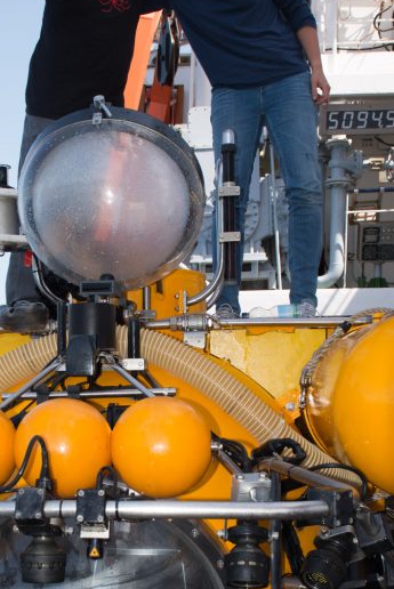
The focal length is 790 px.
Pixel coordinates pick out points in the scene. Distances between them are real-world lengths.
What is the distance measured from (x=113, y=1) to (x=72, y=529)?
2202 millimetres

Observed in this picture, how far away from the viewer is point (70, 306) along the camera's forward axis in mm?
1987

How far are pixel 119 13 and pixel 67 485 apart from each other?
84.9 inches

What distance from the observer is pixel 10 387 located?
2.02 metres

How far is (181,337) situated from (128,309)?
294 millimetres

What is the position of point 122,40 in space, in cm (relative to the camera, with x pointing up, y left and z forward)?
(97, 29, 319)

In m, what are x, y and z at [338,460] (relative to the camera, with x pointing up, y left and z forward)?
(-0.41, -0.34, 1.92)

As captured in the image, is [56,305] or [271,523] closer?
[271,523]

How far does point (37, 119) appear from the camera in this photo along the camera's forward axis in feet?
10.2

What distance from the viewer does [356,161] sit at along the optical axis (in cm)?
832

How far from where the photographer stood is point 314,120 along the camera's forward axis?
3.58m

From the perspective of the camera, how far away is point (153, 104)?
237 inches

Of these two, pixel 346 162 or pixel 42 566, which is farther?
pixel 346 162

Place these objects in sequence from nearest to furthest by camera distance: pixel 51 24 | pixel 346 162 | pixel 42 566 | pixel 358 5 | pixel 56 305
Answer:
1. pixel 42 566
2. pixel 56 305
3. pixel 51 24
4. pixel 346 162
5. pixel 358 5

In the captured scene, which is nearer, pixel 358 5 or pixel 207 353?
pixel 207 353

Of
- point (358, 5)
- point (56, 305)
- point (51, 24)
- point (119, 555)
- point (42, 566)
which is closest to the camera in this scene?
point (42, 566)

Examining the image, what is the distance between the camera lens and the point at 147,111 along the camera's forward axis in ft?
20.6

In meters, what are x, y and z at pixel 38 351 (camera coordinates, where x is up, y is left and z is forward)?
(-0.15, 0.42, 2.04)

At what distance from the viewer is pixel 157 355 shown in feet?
6.74

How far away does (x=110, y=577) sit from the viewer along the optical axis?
70.6 inches

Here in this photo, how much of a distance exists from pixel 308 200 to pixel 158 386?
1.64 m

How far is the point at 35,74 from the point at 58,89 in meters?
0.11

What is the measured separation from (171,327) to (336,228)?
5.68 metres
